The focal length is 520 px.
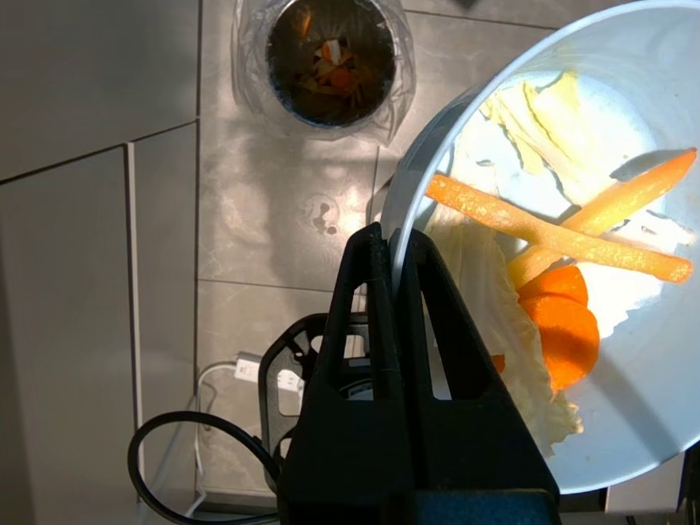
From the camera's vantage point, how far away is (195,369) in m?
1.228

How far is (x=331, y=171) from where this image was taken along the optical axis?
3.545 ft

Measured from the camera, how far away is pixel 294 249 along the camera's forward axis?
1.141 meters

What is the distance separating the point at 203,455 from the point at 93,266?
925 millimetres

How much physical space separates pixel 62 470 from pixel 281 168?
0.697m

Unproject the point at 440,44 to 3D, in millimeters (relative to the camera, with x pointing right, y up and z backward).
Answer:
(175, 420, -999)

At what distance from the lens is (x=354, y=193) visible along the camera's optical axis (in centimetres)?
109.9

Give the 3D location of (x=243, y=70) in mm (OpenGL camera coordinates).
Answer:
(-141, 254, -686)

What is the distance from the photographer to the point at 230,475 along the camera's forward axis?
1.365 meters

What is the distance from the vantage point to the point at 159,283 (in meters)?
0.821

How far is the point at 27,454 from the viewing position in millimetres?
470

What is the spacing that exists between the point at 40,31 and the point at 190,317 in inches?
27.30

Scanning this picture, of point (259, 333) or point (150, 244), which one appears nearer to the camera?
point (150, 244)

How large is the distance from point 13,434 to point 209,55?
769mm

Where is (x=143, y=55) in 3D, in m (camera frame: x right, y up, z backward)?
(-0.262, 0.262, -0.653)

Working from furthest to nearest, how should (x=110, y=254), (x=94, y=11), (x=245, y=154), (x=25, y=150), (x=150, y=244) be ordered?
(x=245, y=154) → (x=150, y=244) → (x=110, y=254) → (x=94, y=11) → (x=25, y=150)

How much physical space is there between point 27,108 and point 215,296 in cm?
78.7

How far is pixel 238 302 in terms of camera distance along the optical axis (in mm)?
1187

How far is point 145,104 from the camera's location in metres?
0.680

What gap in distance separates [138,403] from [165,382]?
0.136 meters

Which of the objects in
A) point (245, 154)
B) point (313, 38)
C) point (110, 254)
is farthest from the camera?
point (245, 154)

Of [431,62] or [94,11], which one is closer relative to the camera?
[94,11]
